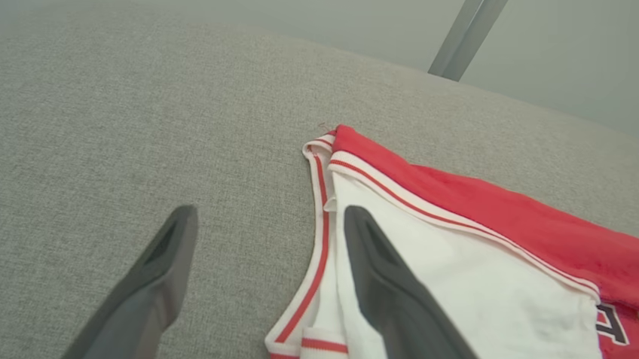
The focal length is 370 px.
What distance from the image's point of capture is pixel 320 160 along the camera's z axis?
0.826ft

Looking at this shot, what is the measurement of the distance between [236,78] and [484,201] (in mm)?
212

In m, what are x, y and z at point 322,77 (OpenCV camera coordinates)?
(0.002, -0.098, 0.364)

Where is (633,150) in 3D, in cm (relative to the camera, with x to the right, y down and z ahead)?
(37.3, -3.4, 49.1)

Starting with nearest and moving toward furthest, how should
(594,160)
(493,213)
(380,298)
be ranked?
(380,298)
(493,213)
(594,160)

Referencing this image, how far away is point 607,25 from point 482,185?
72.8 centimetres

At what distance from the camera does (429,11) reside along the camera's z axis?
750 millimetres

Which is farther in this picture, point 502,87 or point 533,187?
point 502,87

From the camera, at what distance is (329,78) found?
36.9cm

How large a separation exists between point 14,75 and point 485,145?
15.26 inches

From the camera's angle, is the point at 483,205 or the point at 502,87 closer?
the point at 483,205

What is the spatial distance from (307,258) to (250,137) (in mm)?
101

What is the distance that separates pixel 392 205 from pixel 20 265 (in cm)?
19.6

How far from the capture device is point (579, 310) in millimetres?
201

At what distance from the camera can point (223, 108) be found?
272 millimetres

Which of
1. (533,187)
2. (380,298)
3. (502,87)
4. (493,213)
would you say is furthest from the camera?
(502,87)

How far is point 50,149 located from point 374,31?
0.684 m

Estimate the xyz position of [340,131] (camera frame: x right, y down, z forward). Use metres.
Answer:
(0.014, -0.032, 0.255)

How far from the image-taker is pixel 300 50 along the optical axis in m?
0.414

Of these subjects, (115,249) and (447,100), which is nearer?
(115,249)

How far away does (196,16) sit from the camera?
1.371 ft

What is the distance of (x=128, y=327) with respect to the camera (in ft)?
0.205

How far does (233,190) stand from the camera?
0.705ft
